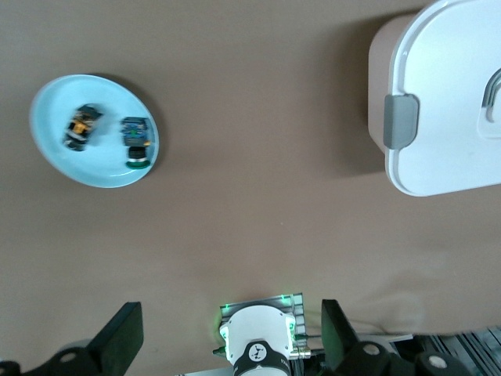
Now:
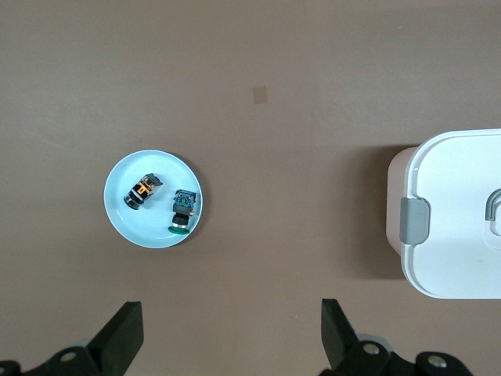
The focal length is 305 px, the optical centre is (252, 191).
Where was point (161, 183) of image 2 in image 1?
[101, 114]
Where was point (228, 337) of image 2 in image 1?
[219, 251]
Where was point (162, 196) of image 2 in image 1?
[107, 128]
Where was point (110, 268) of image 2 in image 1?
[79, 213]
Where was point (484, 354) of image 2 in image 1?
[460, 222]
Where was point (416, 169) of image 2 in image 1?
[405, 54]
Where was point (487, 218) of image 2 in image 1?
[484, 105]
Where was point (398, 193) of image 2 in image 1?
[382, 85]
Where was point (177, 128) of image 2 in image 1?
[96, 38]
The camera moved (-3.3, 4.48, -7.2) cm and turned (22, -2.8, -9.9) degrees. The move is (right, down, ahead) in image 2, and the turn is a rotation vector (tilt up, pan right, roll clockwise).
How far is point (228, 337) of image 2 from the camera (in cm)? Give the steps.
In image 1: (219, 251)
Lens distortion: small
Without the rotation = (219, 251) rotated by (-22, 2.8, 9.9) degrees = (207, 382)
Disparity in y = 382 − 337 = 45 px
Pixels from centre = 382 − 191 = 191 px
Depth = (focal length × move down − pixels from centre × move ahead) / disparity = (305 × 4.48 − 191 × (-7.2)) / 45 = (1366.4 − (-1375.2)) / 45 = 2741.6 / 45 = 60.9 cm
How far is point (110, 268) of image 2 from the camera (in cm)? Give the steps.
In image 1: (79, 213)
Lens distortion: small
Without the rotation = (79, 213) rotated by (-22, 2.8, 9.9) degrees = (72, 305)
Disparity in x = 72 − 110 = -38 px
Pixels from centre = 72 − 252 = -180 px
Depth = (focal length × move right − pixels from centre × move ahead) / disparity = (305 × (-3.3) − (-180) × (-7.2)) / (-38) = (-1006.5 − 1296) / (-38) = -2302.5 / (-38) = 60.6 cm
